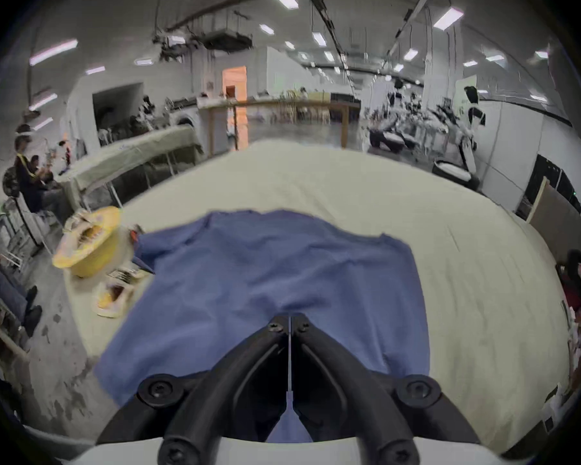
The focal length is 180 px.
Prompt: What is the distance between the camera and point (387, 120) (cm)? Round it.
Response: 279cm.

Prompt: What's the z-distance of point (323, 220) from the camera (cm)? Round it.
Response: 34cm.

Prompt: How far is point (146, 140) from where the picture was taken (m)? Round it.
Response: 0.96m.

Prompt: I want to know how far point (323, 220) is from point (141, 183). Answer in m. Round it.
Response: 2.05m.

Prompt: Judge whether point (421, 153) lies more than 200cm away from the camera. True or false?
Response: True.

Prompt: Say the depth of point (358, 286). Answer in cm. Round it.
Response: 21cm.

